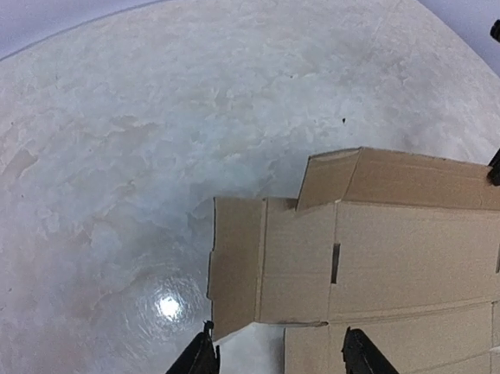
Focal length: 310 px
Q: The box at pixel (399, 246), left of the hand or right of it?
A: right
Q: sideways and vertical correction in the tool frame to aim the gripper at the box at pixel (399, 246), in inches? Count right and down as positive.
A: (3.7, 1.9)
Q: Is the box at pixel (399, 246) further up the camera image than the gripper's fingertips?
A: yes
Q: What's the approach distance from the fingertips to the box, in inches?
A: 4.7
